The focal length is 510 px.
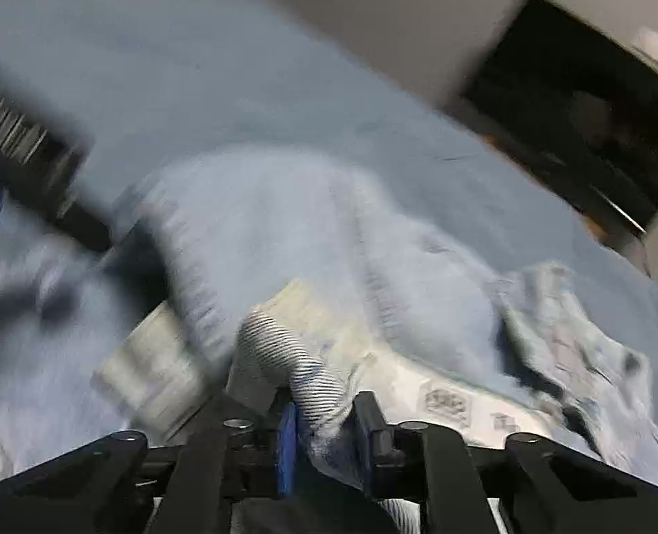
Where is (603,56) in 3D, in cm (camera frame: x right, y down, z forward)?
(99.3, -77.2, 155.8)

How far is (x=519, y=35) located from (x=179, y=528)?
203.9 centimetres

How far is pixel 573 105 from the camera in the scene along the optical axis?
1653mm

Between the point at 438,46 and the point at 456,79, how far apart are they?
17.4 cm

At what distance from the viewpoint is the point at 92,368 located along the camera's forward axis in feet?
0.714

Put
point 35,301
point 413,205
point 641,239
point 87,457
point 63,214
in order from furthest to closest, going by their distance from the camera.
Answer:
point 641,239 → point 413,205 → point 35,301 → point 63,214 → point 87,457

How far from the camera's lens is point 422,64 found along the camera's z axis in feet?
6.808

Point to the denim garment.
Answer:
(267, 230)

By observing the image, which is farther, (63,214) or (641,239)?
(641,239)

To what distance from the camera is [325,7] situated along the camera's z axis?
2.317 meters

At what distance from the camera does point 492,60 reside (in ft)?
5.888

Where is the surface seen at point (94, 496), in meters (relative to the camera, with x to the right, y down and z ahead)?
(-0.036, 0.035, 0.067)

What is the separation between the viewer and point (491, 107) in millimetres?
1834

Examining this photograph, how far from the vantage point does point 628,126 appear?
154.8 cm

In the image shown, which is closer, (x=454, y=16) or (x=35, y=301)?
(x=35, y=301)

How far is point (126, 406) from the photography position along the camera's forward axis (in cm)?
20.7

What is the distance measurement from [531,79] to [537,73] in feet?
0.114

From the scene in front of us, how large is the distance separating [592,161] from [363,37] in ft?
3.896
